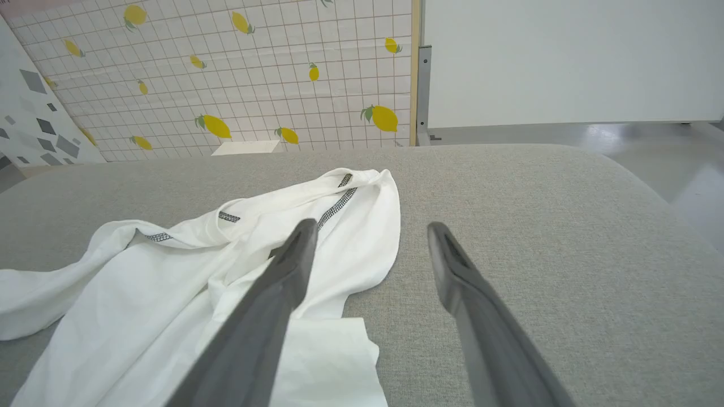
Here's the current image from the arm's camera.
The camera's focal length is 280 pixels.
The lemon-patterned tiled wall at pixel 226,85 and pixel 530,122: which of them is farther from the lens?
pixel 530,122
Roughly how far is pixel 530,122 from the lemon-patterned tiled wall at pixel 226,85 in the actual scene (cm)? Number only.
107
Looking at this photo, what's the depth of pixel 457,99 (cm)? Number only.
100
